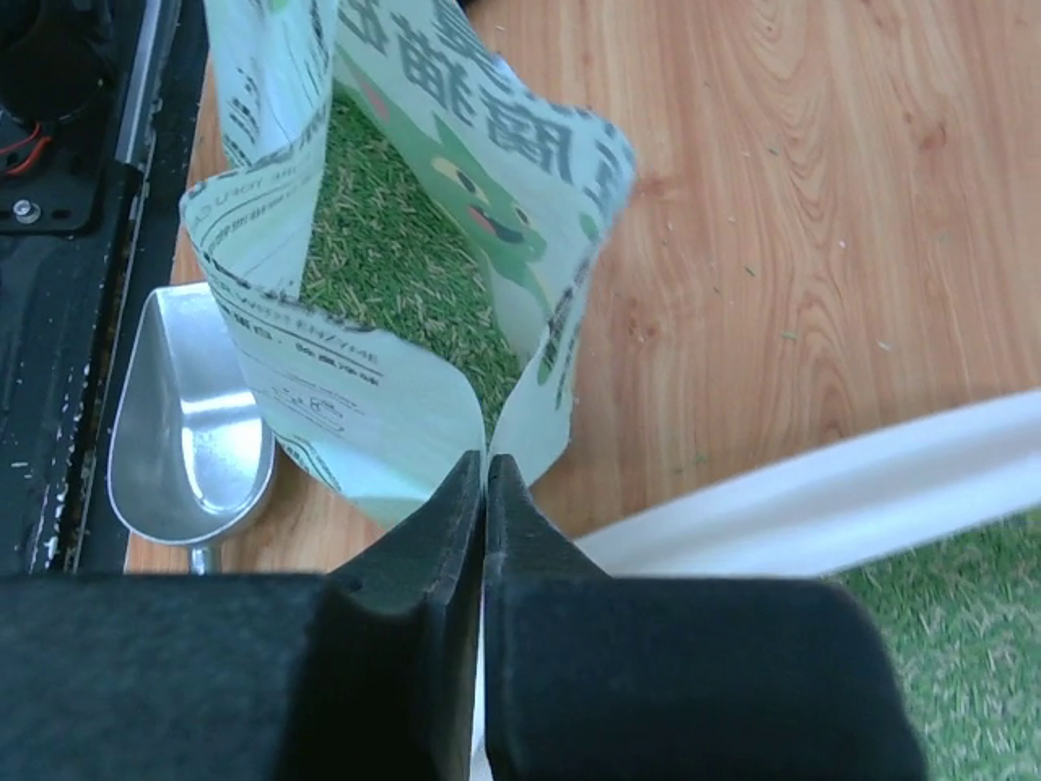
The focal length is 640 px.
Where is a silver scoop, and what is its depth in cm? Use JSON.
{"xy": [192, 446], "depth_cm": 33.2}
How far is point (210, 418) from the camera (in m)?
0.334
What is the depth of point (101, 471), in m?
0.351
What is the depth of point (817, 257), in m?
0.368
